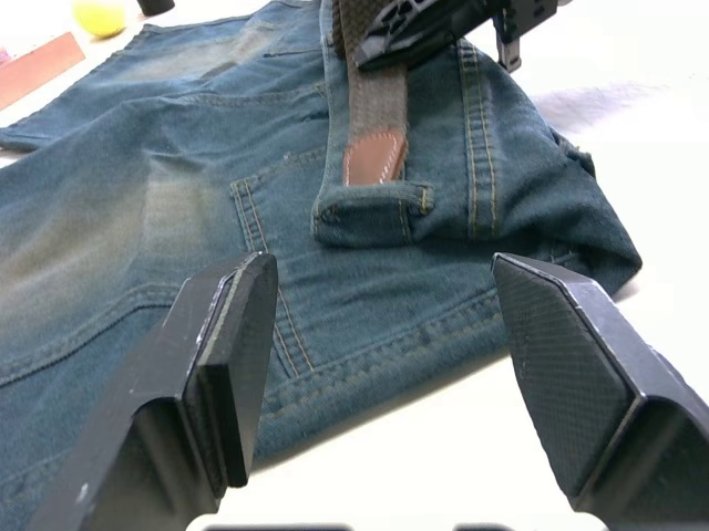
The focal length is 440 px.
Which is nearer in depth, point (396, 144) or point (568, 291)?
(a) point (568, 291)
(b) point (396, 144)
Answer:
a
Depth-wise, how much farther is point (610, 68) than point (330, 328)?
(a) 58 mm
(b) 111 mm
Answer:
a
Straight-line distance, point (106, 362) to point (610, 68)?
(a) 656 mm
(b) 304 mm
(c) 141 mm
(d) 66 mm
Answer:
b
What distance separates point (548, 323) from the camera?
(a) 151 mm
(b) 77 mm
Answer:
b
